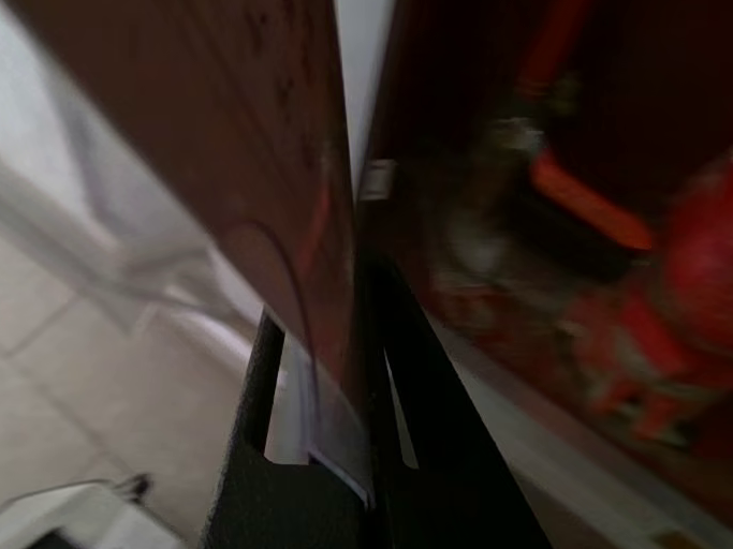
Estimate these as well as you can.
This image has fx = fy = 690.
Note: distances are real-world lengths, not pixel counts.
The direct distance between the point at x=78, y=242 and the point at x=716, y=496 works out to 1.38 m.
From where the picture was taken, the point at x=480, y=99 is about 0.40 m away.
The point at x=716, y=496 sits 0.45 m from the camera.
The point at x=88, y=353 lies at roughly 1.39 m from the camera.
